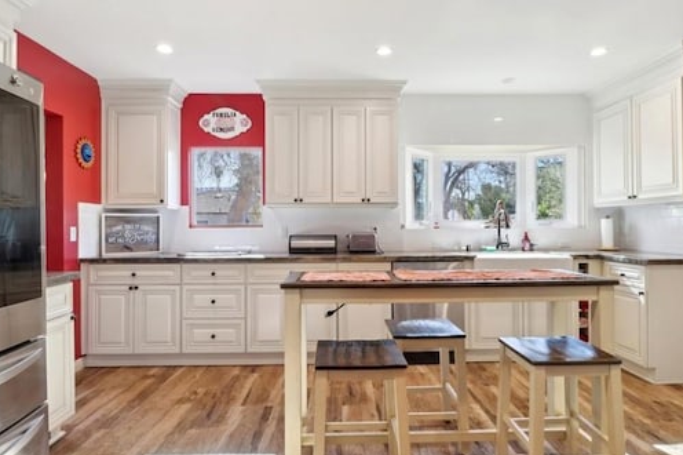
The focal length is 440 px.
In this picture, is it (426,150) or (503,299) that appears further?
(426,150)

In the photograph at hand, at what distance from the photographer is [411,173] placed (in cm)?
440

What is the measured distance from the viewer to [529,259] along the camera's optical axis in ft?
11.9

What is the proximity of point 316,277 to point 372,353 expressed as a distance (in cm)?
44

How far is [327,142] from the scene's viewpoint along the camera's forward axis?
3.86m

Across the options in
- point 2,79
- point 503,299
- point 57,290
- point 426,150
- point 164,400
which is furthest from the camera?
point 426,150

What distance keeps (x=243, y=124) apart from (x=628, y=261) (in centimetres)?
347

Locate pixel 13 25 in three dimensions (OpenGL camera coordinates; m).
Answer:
(-1.80, 1.10, -2.41)

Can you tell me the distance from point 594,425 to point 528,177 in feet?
9.68

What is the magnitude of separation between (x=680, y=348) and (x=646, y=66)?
214 centimetres

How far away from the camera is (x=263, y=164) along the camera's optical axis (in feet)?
13.9

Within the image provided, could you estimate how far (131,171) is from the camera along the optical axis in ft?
12.5

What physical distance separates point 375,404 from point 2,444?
1925 millimetres

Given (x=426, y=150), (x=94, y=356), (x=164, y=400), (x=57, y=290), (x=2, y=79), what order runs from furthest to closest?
1. (x=426, y=150)
2. (x=94, y=356)
3. (x=164, y=400)
4. (x=57, y=290)
5. (x=2, y=79)

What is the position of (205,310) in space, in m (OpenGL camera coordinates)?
(-1.12, -0.69, -3.62)

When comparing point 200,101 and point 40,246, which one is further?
point 200,101

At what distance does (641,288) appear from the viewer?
3.24 metres

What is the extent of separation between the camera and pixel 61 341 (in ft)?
7.67

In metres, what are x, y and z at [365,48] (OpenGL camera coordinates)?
(0.17, 1.26, -3.11)

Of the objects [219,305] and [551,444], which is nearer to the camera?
[551,444]

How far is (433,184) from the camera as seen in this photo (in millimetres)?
4456

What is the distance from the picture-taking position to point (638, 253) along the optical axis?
3878 millimetres

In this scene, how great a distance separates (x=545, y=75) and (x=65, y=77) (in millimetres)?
3827
